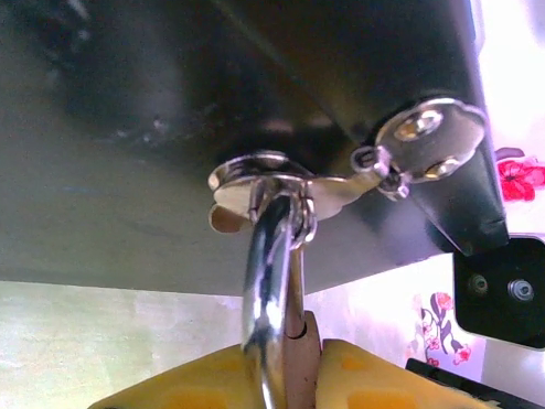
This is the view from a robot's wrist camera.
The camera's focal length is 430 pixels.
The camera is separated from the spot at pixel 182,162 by 3 inches.
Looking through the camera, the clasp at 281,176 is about 3 inches away.
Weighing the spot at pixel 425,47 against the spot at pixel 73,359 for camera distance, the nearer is the spot at pixel 425,47.
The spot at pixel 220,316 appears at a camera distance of 8 inches.
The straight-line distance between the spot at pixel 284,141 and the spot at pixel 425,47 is 1 inch.
